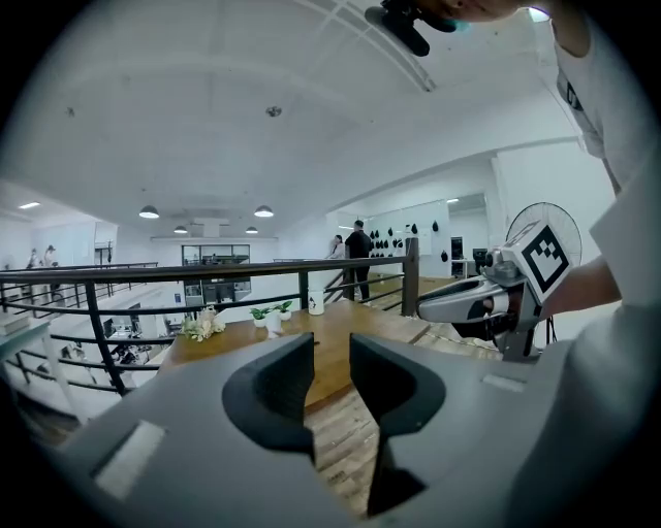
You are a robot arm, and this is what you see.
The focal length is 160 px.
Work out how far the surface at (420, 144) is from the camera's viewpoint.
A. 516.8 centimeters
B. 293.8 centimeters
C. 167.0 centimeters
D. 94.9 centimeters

C

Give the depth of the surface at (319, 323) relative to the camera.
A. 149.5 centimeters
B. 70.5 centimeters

B

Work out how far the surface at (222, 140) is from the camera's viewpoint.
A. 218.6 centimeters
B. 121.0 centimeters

A

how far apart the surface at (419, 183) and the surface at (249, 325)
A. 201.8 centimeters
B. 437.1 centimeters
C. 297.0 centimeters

B

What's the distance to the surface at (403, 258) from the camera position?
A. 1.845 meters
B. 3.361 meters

A

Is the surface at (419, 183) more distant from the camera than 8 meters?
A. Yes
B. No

B

